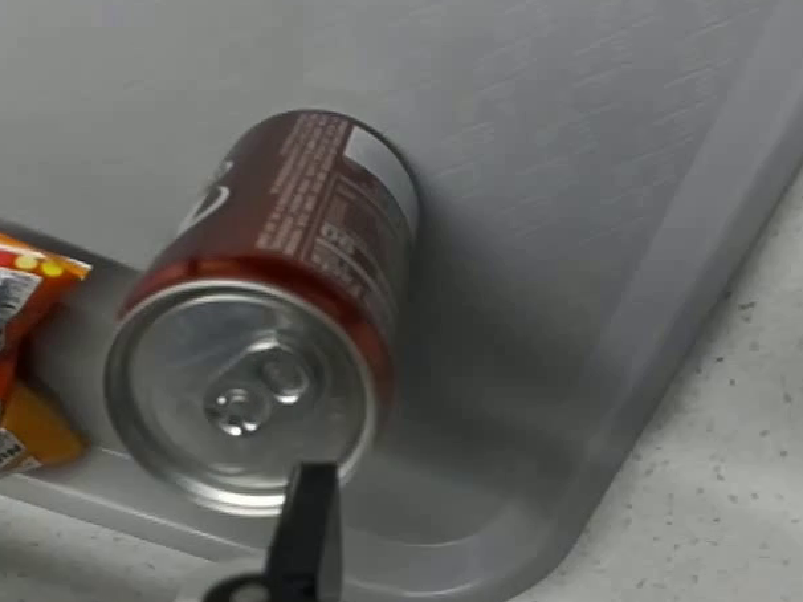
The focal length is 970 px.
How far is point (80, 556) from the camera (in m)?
0.361
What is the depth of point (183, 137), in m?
0.269
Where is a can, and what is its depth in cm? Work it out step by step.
Pixel: (304, 238)
Endpoints: (169, 241), (392, 386)
Apparent size = √((392 − 169)² + (386 − 241)²) = 266 px
True size ≈ 5.2 cm
Depth = focal length × true size ÷ apparent size = 970 × 5.2 ÷ 266 = 19.0 cm
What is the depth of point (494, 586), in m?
0.329
